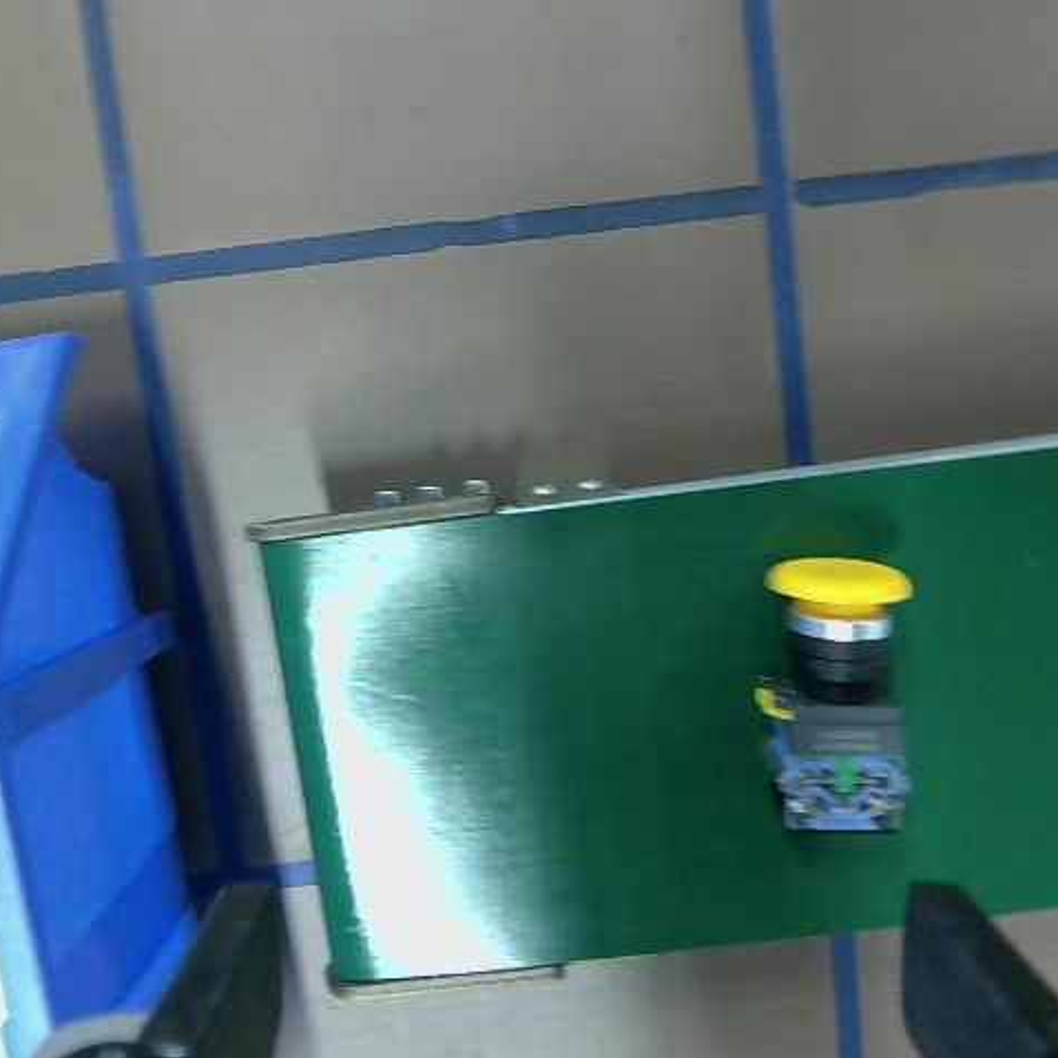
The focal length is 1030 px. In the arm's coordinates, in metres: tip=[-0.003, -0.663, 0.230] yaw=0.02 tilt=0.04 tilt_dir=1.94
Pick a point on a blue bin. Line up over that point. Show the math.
Blue bin: pixel (56, 769)
Where the gripper would land: (572, 676)
Error right in the image ≈ -0.151 m
Error up in the image ≈ -0.017 m
Image right, in the arm's axes = (cos(yaw), sin(yaw)) = (cos(0.02), sin(0.02)) = (1.000, 0.020)
Image up, in the arm's axes = (-sin(yaw), cos(yaw)) = (-0.020, 1.000)
Move = error right · image right + error up · image up = -0.151 · (1.000, 0.020) + (-0.017) · (-0.020, 1.000) = (-0.151, -0.020) m
Goal = tip + move = (-0.003, -0.663) + (-0.151, -0.020) = (-0.154, -0.683) m
Distance to move = √((-0.151)² + (-0.020)²) = 0.152 m
Already lined up (within 0.02 m)? 0.152 ≥ 0.02, so no
